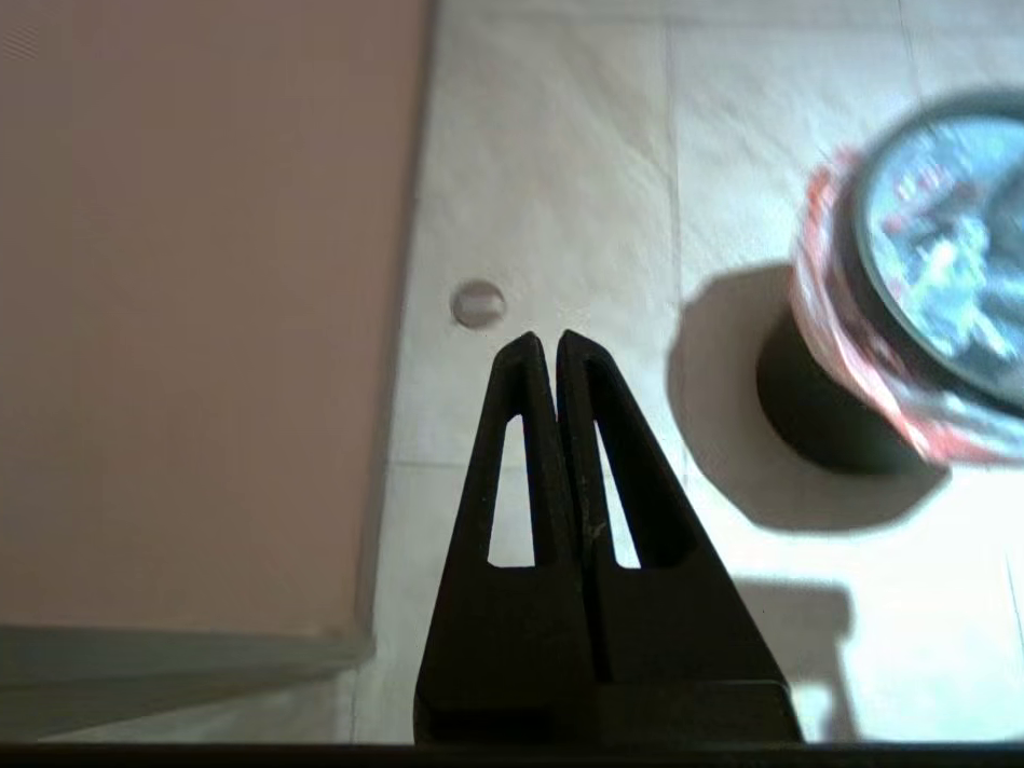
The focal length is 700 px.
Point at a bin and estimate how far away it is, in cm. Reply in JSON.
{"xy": [822, 417], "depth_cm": 61.8}
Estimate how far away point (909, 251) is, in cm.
57.9
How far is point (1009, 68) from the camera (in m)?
0.87
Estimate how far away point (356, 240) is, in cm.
60.4
